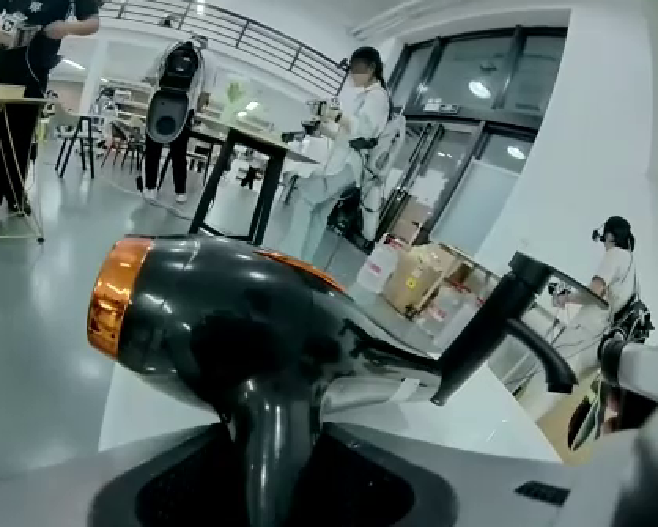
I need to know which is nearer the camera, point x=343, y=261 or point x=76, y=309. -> point x=76, y=309
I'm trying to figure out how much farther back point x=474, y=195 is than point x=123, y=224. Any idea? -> 182 cm
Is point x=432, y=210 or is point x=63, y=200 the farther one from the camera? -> point x=432, y=210
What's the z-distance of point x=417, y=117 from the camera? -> 385 cm
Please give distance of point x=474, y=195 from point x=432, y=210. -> 62 cm
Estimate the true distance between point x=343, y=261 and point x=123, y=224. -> 226 cm
